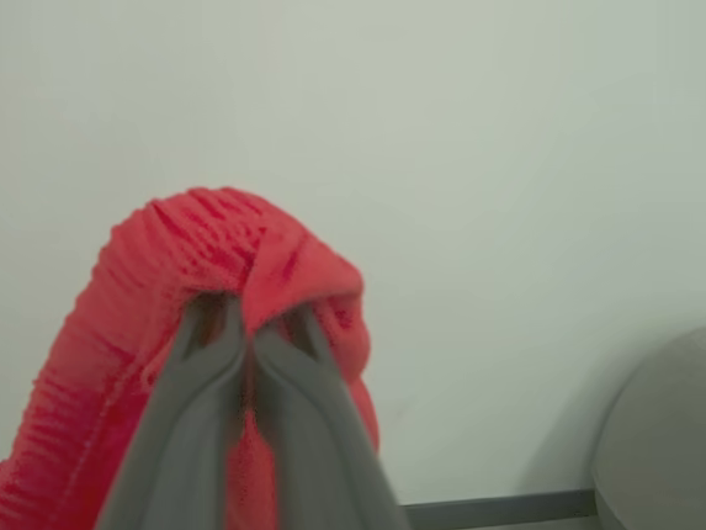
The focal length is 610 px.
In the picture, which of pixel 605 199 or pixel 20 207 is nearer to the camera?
pixel 20 207

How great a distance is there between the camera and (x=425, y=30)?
558 mm

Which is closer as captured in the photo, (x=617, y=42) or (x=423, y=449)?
(x=617, y=42)

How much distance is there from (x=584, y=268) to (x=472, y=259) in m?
0.14

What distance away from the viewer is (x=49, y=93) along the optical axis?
477 mm

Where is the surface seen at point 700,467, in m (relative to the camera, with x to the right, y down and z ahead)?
(0.333, 0.194, 0.662)

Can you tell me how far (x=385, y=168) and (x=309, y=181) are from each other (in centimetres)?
7.7

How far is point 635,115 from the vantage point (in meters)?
0.66

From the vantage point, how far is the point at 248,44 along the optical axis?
1.686 feet

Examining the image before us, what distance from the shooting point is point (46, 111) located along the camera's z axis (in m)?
0.48

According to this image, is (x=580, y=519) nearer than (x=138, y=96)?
No

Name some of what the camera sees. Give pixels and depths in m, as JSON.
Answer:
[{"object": "red garment", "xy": [159, 275], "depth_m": 0.099}]

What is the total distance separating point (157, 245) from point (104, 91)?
45.6 centimetres

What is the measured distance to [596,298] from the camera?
748 mm

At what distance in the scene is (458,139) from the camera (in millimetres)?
614

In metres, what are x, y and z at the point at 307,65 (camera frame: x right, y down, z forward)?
(-0.040, -0.182, 0.539)

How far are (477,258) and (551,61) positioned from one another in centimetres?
21.5

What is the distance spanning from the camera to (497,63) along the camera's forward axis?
0.59 metres
